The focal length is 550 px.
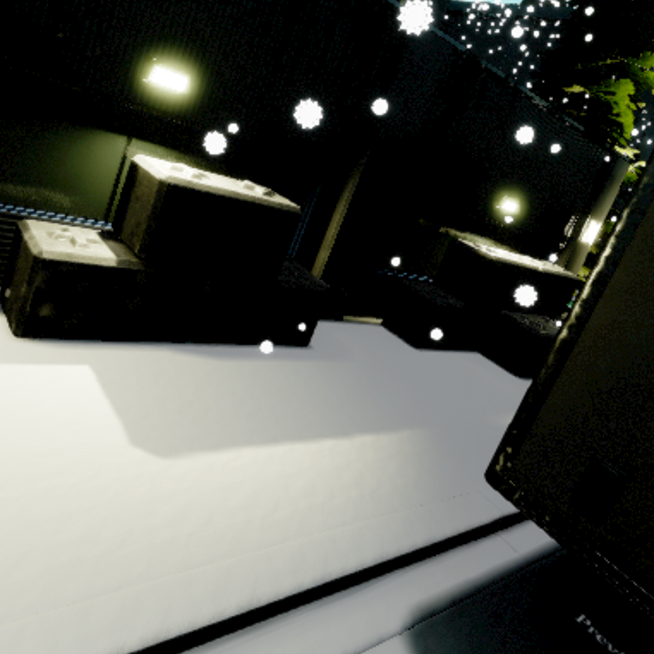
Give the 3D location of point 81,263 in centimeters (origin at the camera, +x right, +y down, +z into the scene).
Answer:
(-248, -65, 539)

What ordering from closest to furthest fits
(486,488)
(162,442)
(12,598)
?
(12,598) → (162,442) → (486,488)

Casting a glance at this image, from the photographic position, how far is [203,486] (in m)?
4.59

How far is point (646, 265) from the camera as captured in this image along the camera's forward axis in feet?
11.0

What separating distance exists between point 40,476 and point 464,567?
144 inches

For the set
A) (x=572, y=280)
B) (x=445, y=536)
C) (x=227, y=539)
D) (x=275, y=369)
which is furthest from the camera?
(x=572, y=280)

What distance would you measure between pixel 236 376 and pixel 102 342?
1.53m

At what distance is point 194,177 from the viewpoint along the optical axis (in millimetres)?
5910

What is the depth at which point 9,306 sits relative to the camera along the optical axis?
5557mm

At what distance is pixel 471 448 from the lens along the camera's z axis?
7125 mm

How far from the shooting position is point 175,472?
4595 mm

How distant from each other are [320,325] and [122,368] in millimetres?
4049

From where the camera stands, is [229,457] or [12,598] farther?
[229,457]

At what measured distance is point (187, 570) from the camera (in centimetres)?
382

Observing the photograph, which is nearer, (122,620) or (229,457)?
(122,620)

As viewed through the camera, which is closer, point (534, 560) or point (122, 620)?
point (122, 620)

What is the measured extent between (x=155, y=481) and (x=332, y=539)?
1.45 m

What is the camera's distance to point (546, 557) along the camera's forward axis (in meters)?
6.08

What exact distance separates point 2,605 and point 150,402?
231 centimetres

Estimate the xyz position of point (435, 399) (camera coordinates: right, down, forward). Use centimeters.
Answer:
(152, 97, 815)

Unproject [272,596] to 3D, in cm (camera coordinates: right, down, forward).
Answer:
(-37, 172, 389)

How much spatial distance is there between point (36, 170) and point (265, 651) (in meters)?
5.18

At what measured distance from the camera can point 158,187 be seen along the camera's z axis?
5.53 m
